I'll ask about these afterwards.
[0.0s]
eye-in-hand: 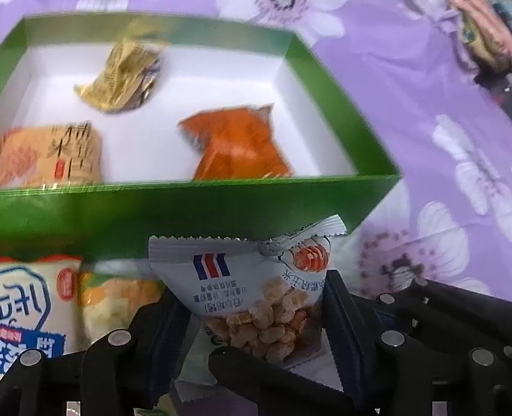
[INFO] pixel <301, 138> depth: 11.3 in.
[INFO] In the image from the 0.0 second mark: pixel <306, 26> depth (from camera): 18.4 in.
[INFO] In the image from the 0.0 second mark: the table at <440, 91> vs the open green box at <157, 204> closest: The open green box.
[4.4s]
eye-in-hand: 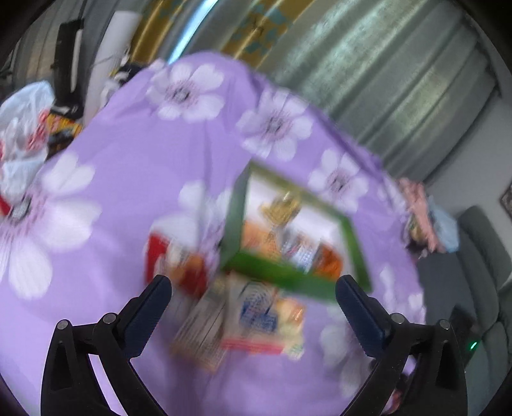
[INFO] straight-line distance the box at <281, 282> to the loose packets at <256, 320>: 2.8 in.
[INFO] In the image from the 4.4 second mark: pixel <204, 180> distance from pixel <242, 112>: 12.2 in.
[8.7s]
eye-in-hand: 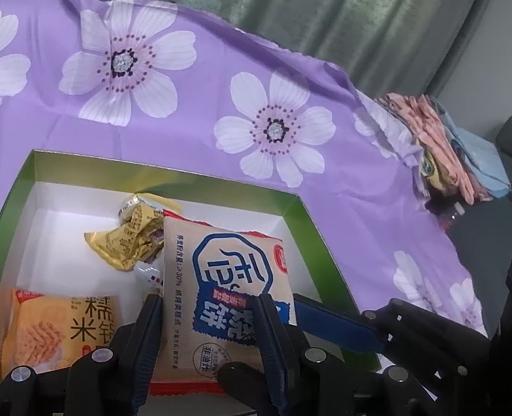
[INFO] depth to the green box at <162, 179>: 9.4 in.
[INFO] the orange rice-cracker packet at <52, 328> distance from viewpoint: 5.0 in.
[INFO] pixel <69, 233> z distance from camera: 8.3 in.
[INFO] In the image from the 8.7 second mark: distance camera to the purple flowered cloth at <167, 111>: 17.2 in.
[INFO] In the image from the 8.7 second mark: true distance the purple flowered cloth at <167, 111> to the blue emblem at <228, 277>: 15.2 in.
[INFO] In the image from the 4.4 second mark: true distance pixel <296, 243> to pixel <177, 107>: 17.5 in.
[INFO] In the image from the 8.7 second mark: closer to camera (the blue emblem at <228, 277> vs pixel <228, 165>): The blue emblem at <228, 277>.
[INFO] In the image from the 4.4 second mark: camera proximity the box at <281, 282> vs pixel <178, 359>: Pixel <178, 359>.
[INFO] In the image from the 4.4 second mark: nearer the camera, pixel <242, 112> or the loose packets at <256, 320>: The loose packets at <256, 320>.
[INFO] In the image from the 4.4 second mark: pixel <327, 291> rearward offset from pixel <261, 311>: 2.6 in.
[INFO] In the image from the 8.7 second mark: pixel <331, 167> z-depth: 21.9 in.
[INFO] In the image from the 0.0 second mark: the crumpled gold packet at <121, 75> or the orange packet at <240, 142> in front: The orange packet.
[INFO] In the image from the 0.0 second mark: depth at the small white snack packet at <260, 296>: 4.0 in.
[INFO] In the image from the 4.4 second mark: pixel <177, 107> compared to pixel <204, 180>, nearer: Pixel <204, 180>.
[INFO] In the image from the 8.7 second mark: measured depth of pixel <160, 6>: 14.1 in.
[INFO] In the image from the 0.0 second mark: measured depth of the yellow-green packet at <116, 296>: 5.4 in.
